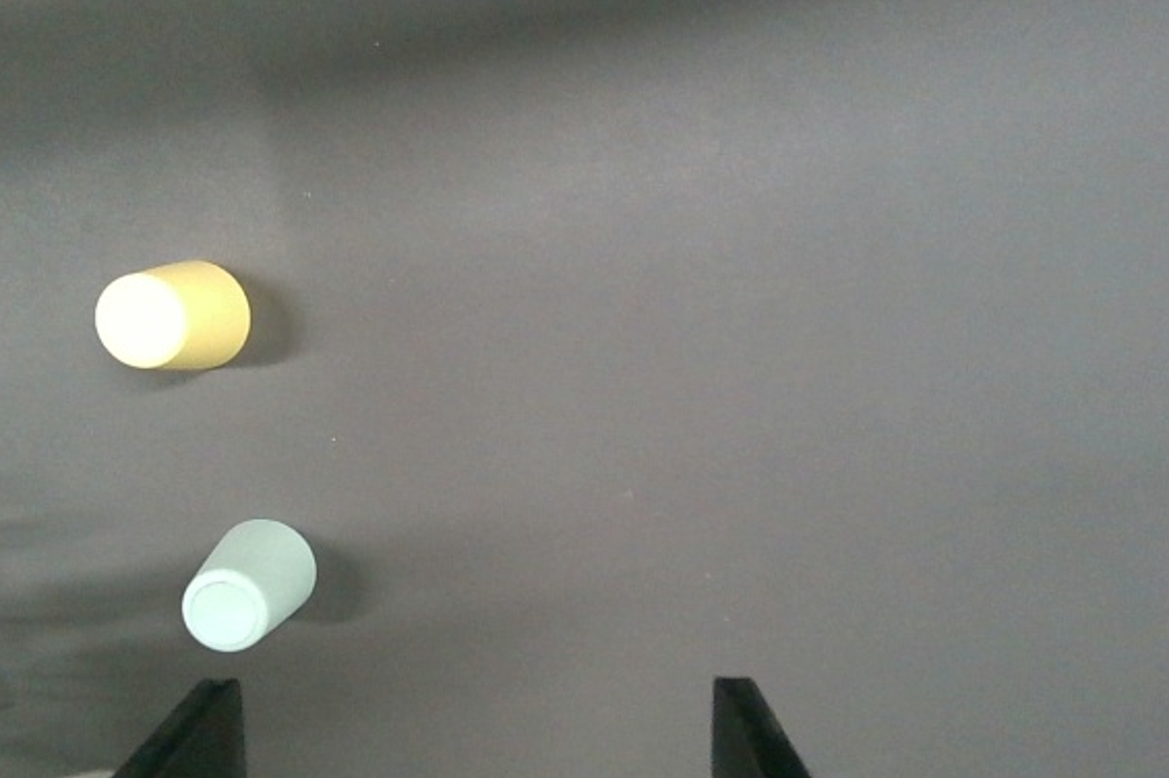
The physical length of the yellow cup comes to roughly 10 centimeters.
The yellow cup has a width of 7 centimeters.
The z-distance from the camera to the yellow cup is 48 centimeters.
